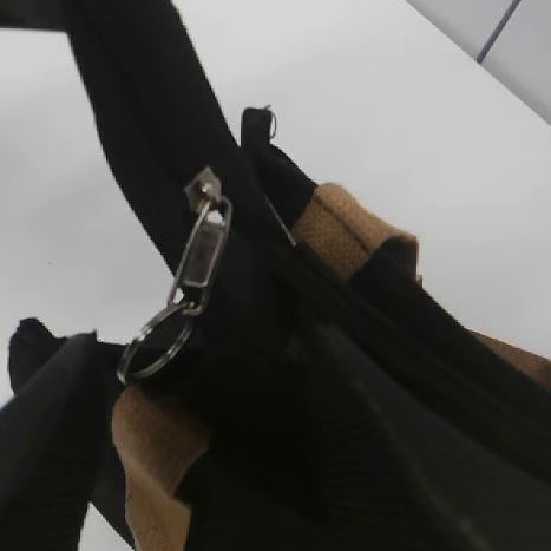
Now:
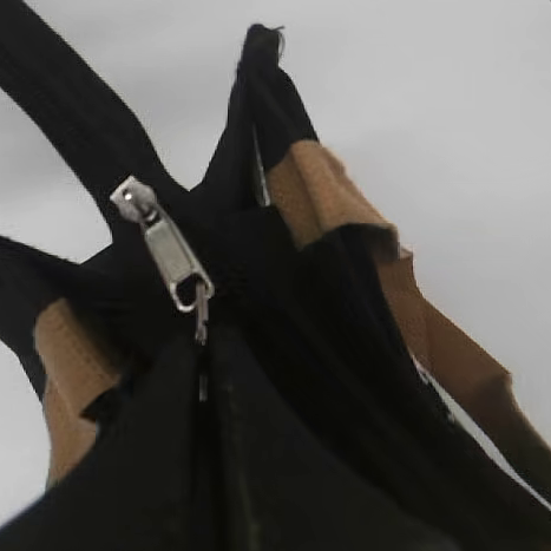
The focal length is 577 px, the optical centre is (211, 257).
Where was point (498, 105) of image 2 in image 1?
[442, 132]
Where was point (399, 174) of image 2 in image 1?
[376, 212]
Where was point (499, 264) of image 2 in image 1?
[493, 270]
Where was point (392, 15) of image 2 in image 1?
[325, 81]
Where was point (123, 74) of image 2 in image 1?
[101, 188]
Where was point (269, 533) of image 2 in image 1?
on the gripper
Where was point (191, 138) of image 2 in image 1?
hidden
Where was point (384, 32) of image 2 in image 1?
[322, 96]
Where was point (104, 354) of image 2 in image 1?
[191, 422]
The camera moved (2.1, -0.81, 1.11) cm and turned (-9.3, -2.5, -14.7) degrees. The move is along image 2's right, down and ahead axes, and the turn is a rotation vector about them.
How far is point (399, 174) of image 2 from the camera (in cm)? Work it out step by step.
Match in image 1: (376, 212)
Lens distortion: small
Without the rotation = (376, 212) rotated by (9.3, 2.5, 14.7) degrees = (426, 164)
Shift in x = 426 - 399 = 27 px
Pixels from centre = 426 - 211 = 215 px
Depth = (focal length * move right - pixels from centre * move ahead) / shift = (577 * 2.1 - 215 * 1.11) / 27 = (1211.7 - 238.65) / 27 = 973.05 / 27 = 36.0 cm
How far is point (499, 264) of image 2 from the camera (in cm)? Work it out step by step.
Match in image 1: (493, 270)
Lens distortion: small
Without the rotation = (493, 270) rotated by (9.3, 2.5, 14.7) degrees = (524, 253)
Shift in x = 524 - 499 = 25 px
Pixels from centre = 524 - 211 = 313 px
Depth = (focal length * move right - pixels from centre * move ahead) / shift = (577 * 2.1 - 313 * 1.11) / 25 = (1211.7 - 347.43) / 25 = 864.27 / 25 = 34.6 cm
